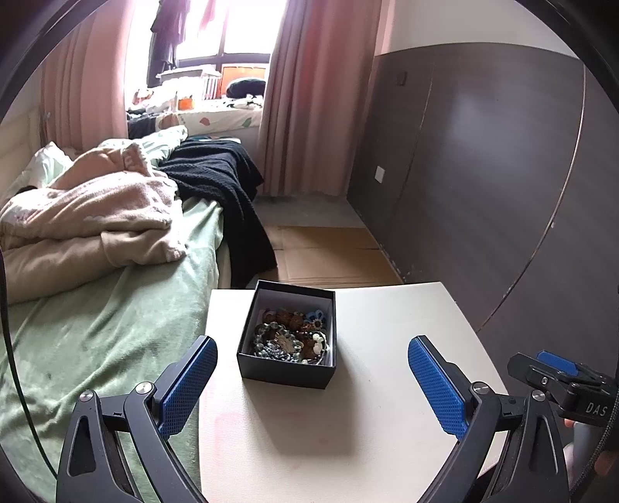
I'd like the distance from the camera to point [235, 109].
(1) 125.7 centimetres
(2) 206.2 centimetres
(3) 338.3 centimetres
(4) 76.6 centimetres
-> (1)
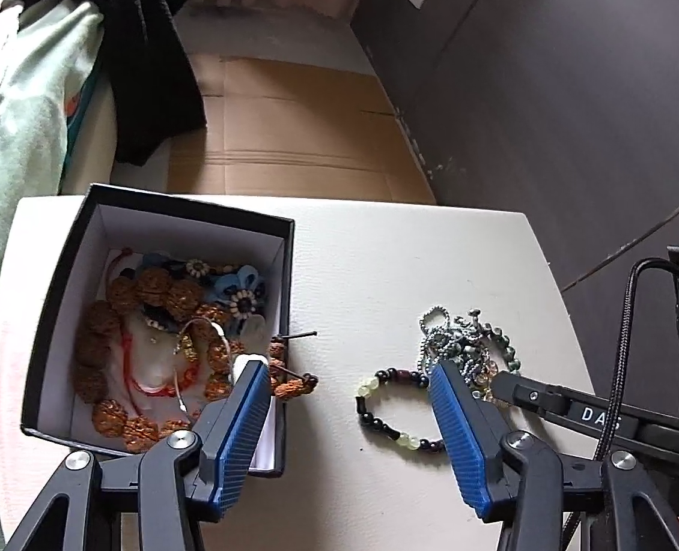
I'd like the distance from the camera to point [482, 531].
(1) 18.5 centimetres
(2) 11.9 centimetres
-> (1)
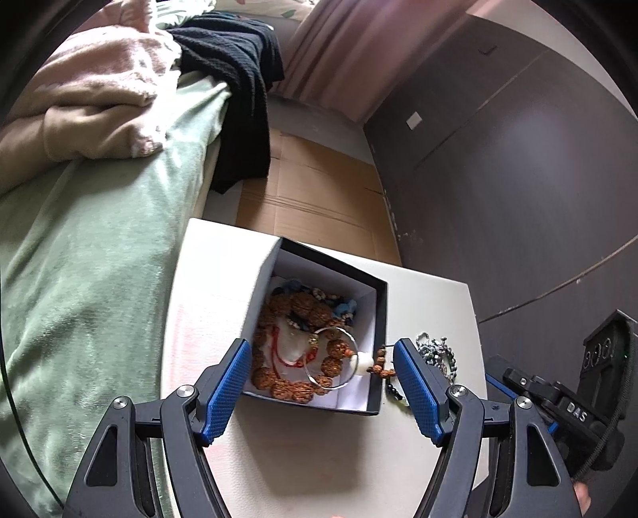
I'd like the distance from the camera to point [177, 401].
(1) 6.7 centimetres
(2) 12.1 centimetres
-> (1)
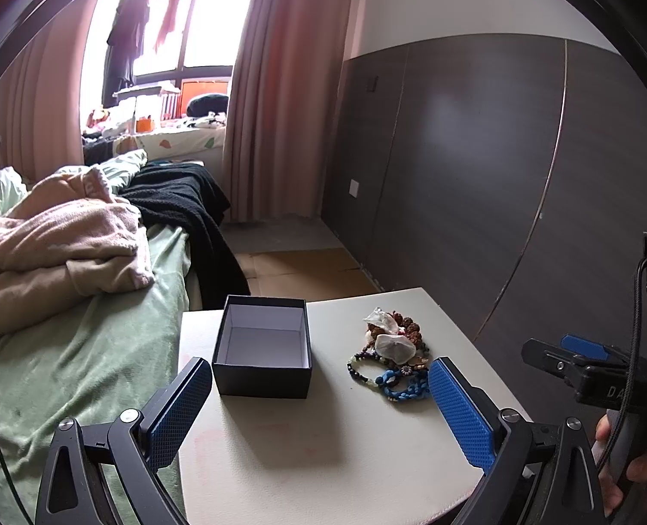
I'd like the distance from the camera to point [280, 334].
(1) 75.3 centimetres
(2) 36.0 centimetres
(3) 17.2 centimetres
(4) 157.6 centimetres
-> (2)
